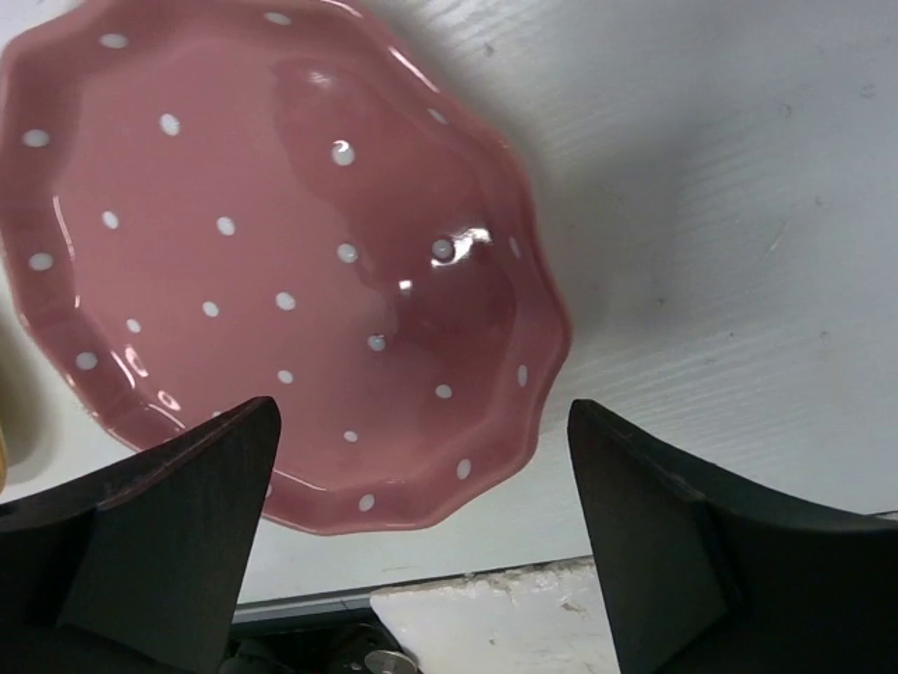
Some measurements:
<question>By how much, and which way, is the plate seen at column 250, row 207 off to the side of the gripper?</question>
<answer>Roughly 5.5 cm left.</answer>
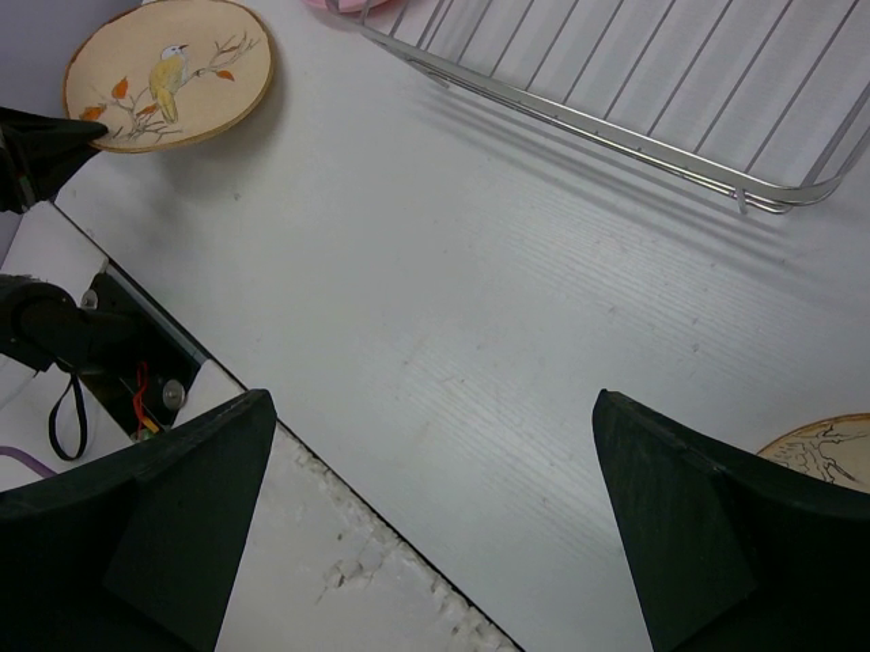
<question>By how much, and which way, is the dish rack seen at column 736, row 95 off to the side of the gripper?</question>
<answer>Roughly 18.2 cm right.</answer>
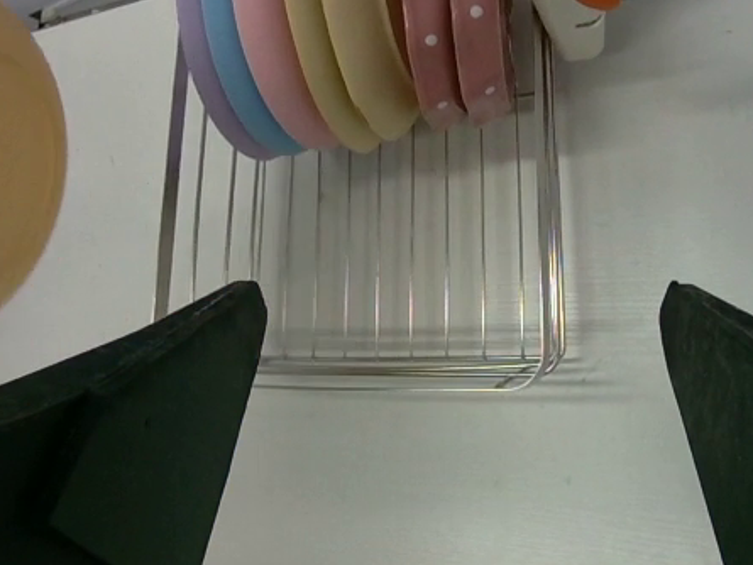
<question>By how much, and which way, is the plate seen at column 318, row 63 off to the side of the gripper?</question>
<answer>Roughly 8.4 cm left.</answer>
